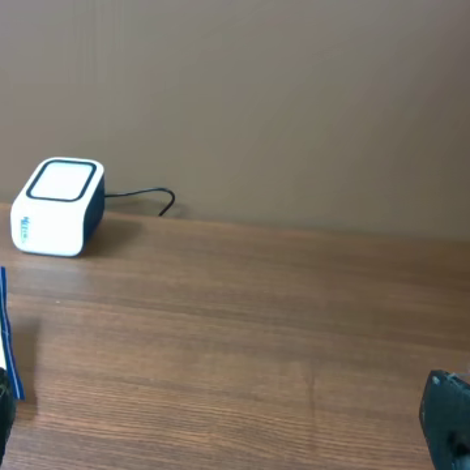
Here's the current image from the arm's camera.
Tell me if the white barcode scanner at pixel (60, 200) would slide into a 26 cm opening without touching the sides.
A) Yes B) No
A)
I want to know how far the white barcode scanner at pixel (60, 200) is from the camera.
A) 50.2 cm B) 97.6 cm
A)
